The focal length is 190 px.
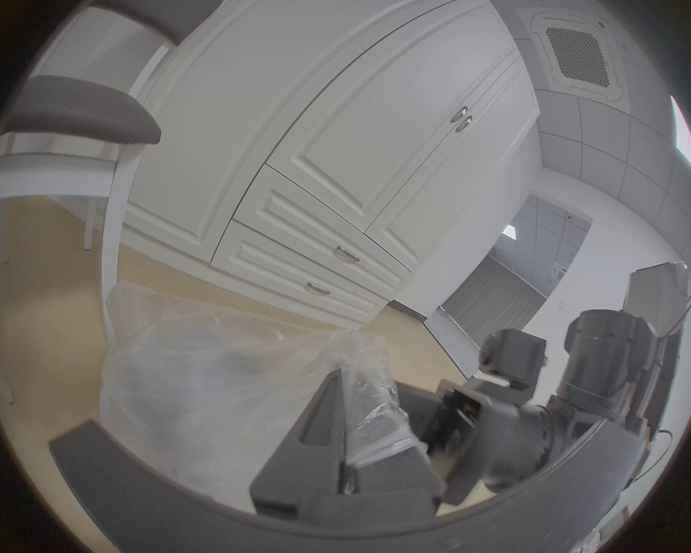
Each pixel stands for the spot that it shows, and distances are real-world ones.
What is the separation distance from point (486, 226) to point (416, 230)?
5.649 ft

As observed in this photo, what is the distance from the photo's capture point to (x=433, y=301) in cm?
225.0

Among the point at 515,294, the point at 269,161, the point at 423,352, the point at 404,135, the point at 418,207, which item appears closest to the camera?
the point at 269,161

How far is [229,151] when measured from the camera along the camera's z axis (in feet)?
1.230

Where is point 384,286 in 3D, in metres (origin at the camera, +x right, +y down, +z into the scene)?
(0.183, 0.042, 0.864)

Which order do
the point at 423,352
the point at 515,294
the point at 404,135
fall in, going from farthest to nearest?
the point at 515,294 > the point at 423,352 > the point at 404,135

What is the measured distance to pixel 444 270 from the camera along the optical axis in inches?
76.56

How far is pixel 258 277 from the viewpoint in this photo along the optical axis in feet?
2.036

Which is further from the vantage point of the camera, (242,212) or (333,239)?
(333,239)

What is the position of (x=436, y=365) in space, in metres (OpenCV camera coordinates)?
(0.799, 0.783, 1.460)

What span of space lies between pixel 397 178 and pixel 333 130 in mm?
266

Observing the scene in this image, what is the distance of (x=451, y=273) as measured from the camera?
6.679 ft

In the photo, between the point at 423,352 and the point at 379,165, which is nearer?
the point at 379,165

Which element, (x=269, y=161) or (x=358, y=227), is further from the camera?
(x=358, y=227)

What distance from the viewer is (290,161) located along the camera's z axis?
0.448m

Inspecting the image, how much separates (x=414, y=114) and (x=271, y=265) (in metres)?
0.698

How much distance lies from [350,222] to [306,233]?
0.509 ft

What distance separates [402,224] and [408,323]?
1497 mm

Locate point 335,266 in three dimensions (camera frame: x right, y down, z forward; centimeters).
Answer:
(-3.9, -4.2, 70.1)

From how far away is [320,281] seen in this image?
72.5cm

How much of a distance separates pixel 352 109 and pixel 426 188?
39.1 centimetres

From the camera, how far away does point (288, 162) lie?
1.473 ft

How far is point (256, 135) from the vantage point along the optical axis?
37.7 centimetres
